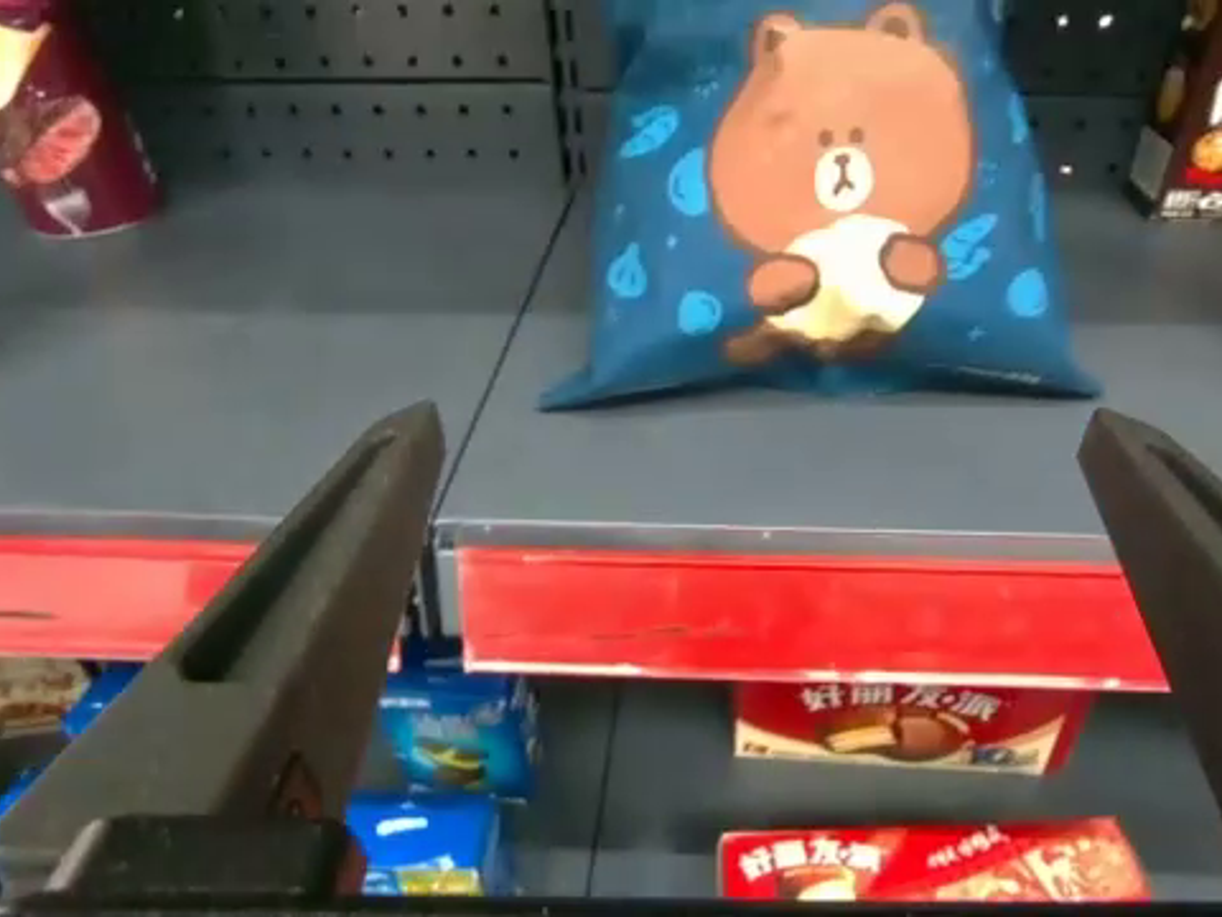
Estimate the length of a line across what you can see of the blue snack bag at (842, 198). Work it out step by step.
Real size ≈ 14.2 cm
Opposite edges: (598, 203), (1048, 194)
Apparent size = √((1048 - 598)² + (203 - 194)²) = 450 px
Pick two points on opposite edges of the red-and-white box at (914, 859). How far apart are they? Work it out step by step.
Real size ≈ 23.5 cm
Opposite edges: (721, 859), (1136, 859)
Apparent size = 1136 - 721 = 415 px
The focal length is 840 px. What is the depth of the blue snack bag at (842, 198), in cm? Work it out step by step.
Distance = focal length · real size / apparent size = 840 · 14.2 / 450 = 26.5 cm
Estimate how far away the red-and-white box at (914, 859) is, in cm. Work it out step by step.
Distance = focal length · real size / apparent size = 840 · 23.5 / 415 = 47.6 cm
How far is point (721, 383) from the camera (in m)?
0.30
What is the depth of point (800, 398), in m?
0.29
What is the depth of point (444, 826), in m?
0.48
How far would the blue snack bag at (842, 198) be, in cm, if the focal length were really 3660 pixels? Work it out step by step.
Distance = focal length · real size / apparent size = 3660 · 14.2 / 450 = 115.5 cm
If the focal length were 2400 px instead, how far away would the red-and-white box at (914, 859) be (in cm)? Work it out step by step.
Distance = focal length · real size / apparent size = 2400 · 23.5 / 415 = 135.9 cm
